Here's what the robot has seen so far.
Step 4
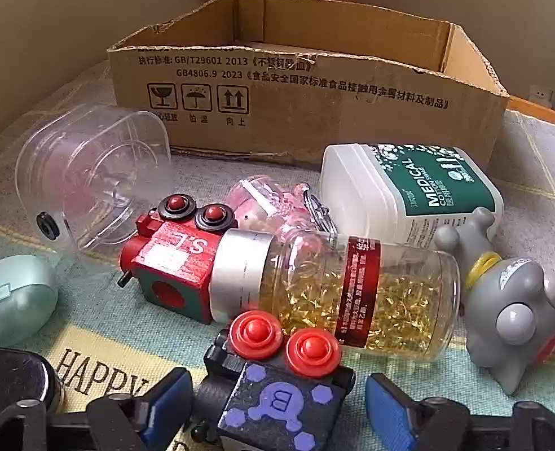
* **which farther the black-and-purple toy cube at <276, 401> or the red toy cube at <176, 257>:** The red toy cube
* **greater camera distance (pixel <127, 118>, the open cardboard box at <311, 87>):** The open cardboard box at <311, 87>
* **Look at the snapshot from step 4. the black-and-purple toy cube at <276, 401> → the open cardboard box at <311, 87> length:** 0.177 metres
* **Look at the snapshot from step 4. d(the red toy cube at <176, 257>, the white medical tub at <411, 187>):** 0.110 metres
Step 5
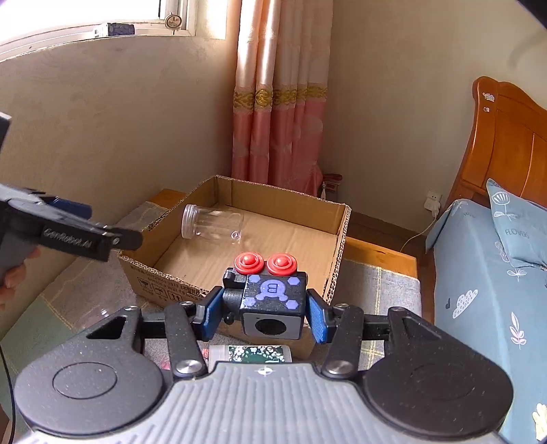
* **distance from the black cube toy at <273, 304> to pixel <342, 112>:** 1.250 metres
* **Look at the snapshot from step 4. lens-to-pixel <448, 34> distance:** 0.398 metres
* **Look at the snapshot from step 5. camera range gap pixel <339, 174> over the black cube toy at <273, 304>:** 1.195 metres
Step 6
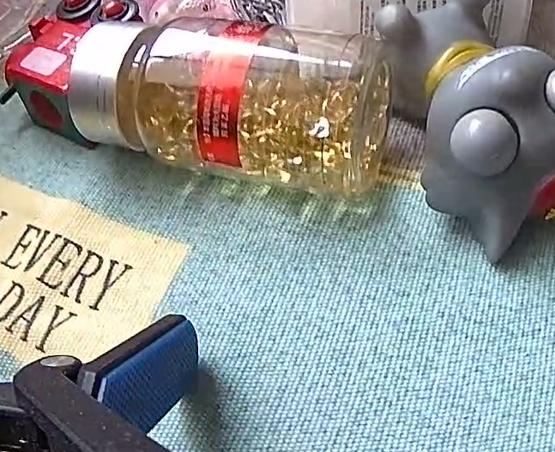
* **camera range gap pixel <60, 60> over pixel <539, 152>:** 0.053 metres
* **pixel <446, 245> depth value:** 0.171 metres
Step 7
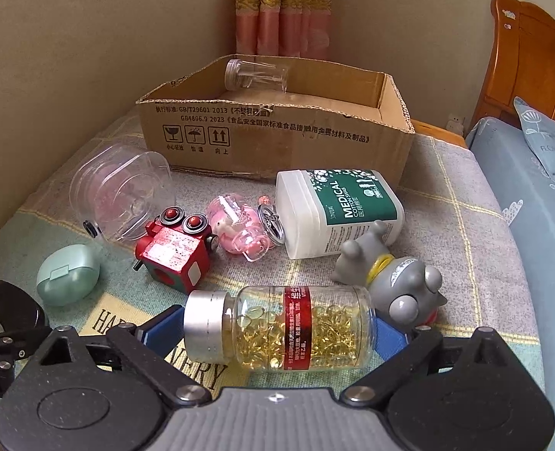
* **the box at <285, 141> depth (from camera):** 0.233 metres
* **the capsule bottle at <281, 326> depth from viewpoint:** 0.112 metres
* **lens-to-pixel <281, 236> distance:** 0.199 metres
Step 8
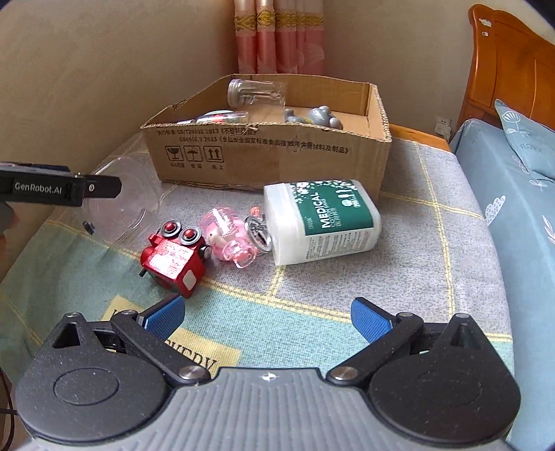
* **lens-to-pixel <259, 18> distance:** 0.493 metres
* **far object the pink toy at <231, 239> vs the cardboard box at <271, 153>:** The cardboard box
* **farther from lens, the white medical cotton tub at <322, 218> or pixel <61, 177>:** The white medical cotton tub at <322, 218>
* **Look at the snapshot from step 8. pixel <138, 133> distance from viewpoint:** 0.403 metres
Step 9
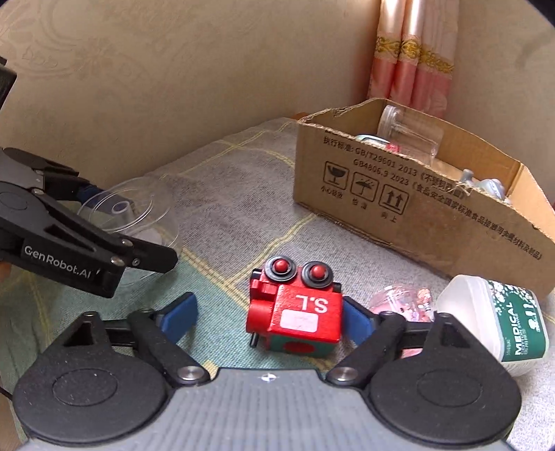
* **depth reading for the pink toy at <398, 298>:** 0.130 metres
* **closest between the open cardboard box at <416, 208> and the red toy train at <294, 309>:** The red toy train
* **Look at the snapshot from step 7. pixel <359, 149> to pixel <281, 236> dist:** 0.096 metres
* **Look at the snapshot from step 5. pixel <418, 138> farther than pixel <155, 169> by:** 0.504 metres
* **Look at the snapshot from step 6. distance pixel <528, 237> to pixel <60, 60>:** 0.158 metres
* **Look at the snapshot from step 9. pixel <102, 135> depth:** 0.219 metres
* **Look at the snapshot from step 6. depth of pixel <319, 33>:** 0.171 metres
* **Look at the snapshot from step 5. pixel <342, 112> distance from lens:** 1.122 metres
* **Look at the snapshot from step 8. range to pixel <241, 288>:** 0.192 metres
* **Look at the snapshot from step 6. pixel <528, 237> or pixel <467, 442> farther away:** Pixel <528, 237>
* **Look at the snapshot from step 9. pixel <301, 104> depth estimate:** 0.472 metres
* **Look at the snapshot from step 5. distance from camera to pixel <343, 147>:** 1.222 metres
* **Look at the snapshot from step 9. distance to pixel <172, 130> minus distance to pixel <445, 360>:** 0.236 metres
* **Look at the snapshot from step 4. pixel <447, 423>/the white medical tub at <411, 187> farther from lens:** The white medical tub at <411, 187>
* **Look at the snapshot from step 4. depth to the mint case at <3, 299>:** 0.159 metres
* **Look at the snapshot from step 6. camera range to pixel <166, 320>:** 0.133 metres
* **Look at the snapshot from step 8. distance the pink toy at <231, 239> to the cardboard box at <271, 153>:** 0.090 metres
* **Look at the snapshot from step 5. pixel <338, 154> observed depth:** 1.255 metres
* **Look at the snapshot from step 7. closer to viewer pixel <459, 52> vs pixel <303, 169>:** Pixel <303, 169>
